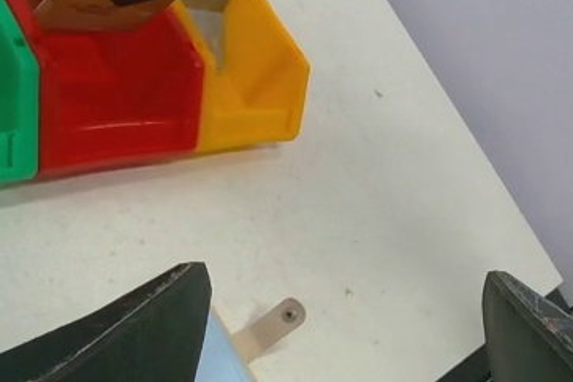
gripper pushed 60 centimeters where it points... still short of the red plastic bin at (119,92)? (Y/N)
N
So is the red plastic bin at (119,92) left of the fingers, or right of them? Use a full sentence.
The side of the gripper that the red plastic bin at (119,92) is on is the left.
